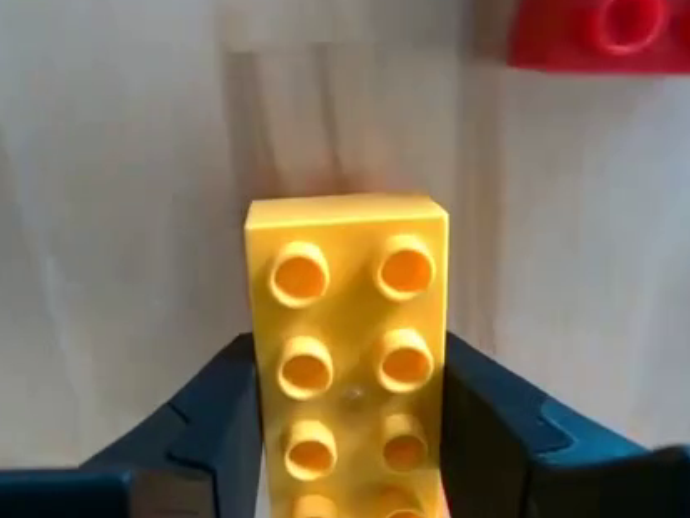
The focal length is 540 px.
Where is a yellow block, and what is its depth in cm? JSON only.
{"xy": [346, 345], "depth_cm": 8.7}
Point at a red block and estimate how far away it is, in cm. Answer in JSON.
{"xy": [647, 20], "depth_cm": 7.9}
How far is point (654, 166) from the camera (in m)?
0.108
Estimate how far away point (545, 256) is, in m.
0.116
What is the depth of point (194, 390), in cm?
7.9
